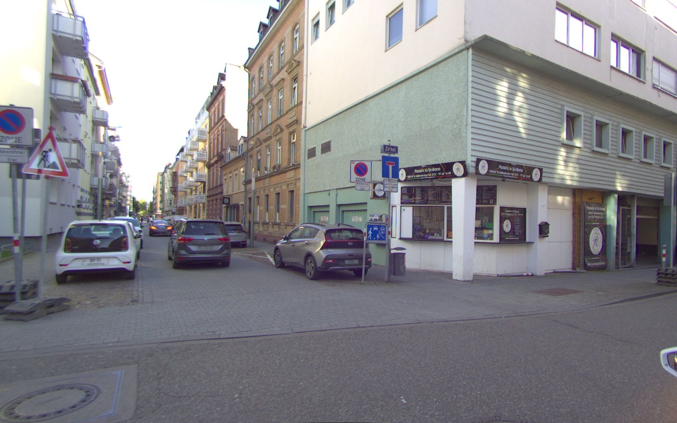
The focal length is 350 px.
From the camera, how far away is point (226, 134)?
124 feet

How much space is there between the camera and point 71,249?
8089mm

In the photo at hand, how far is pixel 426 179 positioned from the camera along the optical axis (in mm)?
11568

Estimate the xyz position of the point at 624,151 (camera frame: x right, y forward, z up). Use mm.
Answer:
(11488, 14091, 2463)

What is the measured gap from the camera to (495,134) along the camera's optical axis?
10017mm

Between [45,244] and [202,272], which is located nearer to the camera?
[202,272]

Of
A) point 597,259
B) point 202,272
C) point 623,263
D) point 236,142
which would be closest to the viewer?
point 202,272

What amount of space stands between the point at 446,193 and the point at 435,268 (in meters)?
2.43

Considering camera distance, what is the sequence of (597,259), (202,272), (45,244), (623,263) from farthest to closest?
(45,244) > (623,263) > (597,259) > (202,272)

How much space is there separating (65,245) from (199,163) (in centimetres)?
4621

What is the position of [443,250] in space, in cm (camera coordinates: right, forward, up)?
(337, 1147, -117)

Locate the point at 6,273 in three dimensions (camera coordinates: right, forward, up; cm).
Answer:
(-888, 921, -152)

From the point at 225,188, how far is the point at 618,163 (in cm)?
3184

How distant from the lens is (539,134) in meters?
11.1

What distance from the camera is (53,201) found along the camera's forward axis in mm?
17218

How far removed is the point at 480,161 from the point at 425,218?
3265mm

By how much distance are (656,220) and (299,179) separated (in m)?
18.0

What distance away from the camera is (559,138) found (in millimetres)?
11613

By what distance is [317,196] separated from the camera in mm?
17554

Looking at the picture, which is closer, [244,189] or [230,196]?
[244,189]

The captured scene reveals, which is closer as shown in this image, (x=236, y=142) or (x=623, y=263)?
(x=623, y=263)

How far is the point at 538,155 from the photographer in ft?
36.3

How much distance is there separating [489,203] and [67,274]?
11.7m
